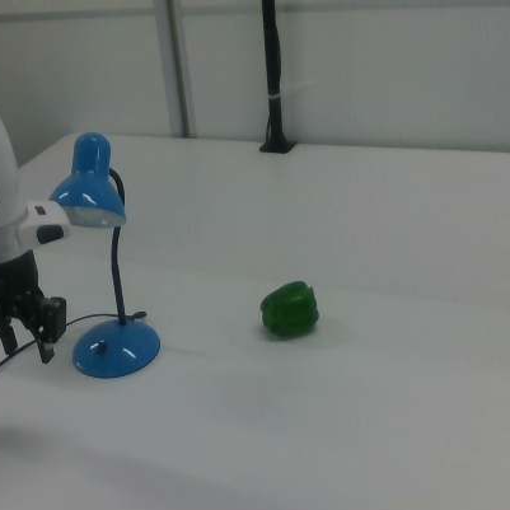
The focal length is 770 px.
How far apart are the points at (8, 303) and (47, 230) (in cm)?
12.3
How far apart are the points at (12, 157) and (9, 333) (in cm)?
27.2
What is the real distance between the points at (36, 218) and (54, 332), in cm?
15.4
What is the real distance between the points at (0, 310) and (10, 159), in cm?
21.2
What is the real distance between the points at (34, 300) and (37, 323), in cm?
4.2
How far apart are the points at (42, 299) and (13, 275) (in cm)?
5.8
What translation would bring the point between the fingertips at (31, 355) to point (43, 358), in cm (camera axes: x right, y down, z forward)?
2.2, 0.2, -2.6
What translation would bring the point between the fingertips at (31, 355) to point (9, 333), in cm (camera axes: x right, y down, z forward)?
-2.7, -2.9, -0.8
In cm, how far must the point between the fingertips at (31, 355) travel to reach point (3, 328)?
5.4
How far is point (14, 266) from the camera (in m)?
0.916
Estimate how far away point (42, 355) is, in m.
1.015
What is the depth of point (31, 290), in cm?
95.0
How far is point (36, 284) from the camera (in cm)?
95.7
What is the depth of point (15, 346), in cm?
105.5
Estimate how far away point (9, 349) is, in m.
1.041
